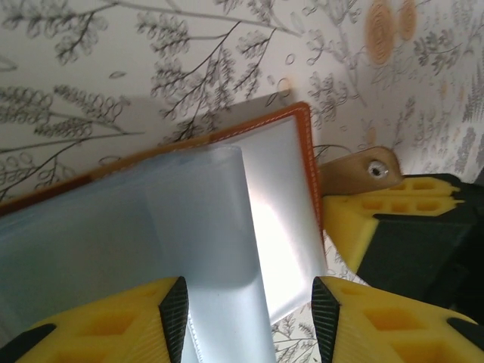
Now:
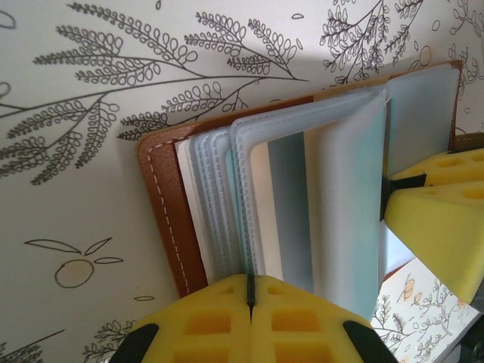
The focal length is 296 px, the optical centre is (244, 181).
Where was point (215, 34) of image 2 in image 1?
[11, 107]
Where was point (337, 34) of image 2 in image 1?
[171, 84]
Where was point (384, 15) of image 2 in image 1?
[226, 58]
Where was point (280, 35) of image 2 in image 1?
[98, 96]
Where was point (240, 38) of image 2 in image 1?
[46, 106]
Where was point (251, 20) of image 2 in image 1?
[57, 87]
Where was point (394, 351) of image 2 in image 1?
[308, 356]
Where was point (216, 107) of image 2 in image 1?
[29, 177]
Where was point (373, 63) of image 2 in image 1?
[223, 104]
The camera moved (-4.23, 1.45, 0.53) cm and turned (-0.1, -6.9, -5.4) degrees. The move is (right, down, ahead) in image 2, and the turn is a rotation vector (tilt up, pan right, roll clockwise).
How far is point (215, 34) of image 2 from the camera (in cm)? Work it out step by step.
In image 1: (11, 107)
Lens distortion: small
With the camera's turn undone = (11, 107) rotated by (0.1, 6.9, 5.4) degrees = (71, 94)
Parallax in x = 71 - 215 = -144 px
Pixels from centre = 71 - 244 = -173 px
Depth = (focal length * move right - pixels from centre * move ahead) / parallax = (296 * (-4.23) - (-173) * 0.53) / (-144) = (-1252.08 - (-91.69)) / (-144) = -1160.39 / (-144) = 8.1 cm
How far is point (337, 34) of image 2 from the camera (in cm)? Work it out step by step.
In image 1: (171, 84)
Lens distortion: small
With the camera's turn undone = (171, 84) rotated by (0.1, 6.9, 5.4) degrees = (217, 81)
Parallax in x = 217 - 337 = -120 px
Pixels from centre = 217 - 244 = -27 px
Depth = (focal length * move right - pixels from centre * move ahead) / parallax = (296 * (-4.23) - (-27) * 0.53) / (-120) = (-1252.08 - (-14.31)) / (-120) = -1237.77 / (-120) = 10.3 cm
